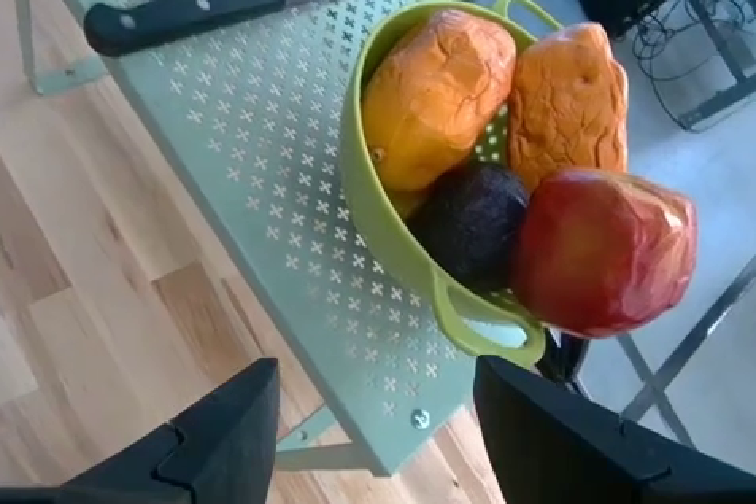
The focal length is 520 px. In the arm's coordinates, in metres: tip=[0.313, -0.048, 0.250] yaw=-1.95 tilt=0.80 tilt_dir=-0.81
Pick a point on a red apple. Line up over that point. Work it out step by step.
Red apple: at (604, 255)
Where the gripper would land: (195, 442)
Error right in the image: about 0.087 m
Error up in the image: about 0.046 m
Image right, in the arm's axes = (cos(yaw), sin(yaw)) = (cos(-1.95), sin(-1.95)) = (-0.370, -0.929)
Image up, in the arm's axes = (-sin(yaw), cos(yaw)) = (0.929, -0.370)
Move = error right * image right + error up * image up = 0.087 * (-0.370, -0.929) + 0.046 * (0.929, -0.370) = (0.011, -0.098) m
New position = tip + move = (0.313, -0.048) + (0.011, -0.098) = (0.324, -0.146) m
Length of the move = sqrt(0.011^2 + (-0.098)^2) = 0.099 m
Lined up before moving (within 0.02 m)? 0.099 >= 0.02, so no
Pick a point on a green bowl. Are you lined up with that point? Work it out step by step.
Green bowl: at (459, 304)
Where the gripper would land: (195, 442)
Error right in the image: about 0.058 m
Error up in the image: about 0.038 m
Image right, in the arm's axes = (cos(yaw), sin(yaw)) = (cos(-1.95), sin(-1.95)) = (-0.370, -0.929)
Image up, in the arm's axes = (-sin(yaw), cos(yaw)) = (0.929, -0.370)
Move = error right * image right + error up * image up = 0.058 * (-0.370, -0.929) + 0.038 * (0.929, -0.370) = (0.014, -0.068) m
New position = tip + move = (0.313, -0.048) + (0.014, -0.068) = (0.327, -0.116) m
Length of the move = sqrt(0.014^2 + (-0.068)^2) = 0.069 m
Lined up (within 0.02 m)? 0.069 >= 0.02, so no
